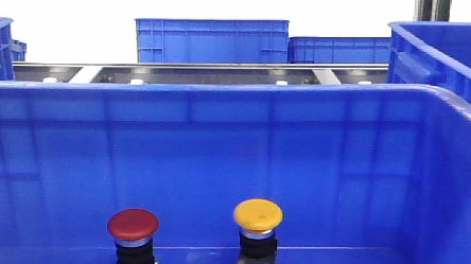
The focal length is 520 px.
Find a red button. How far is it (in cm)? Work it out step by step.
Pixel: (133, 225)
Endpoints: (108, 224), (158, 224)
Size in pixels = 158 - 108 = 50 px
Physical size ~ 3.8 cm
Depth = focal length * physical size / size in pixels = 520 * 3.8 / 50 = 39.5 cm
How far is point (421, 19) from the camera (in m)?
1.867
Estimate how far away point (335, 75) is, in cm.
105.9
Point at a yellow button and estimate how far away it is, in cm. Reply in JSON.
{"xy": [258, 214], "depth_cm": 40.8}
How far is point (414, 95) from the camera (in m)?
0.442
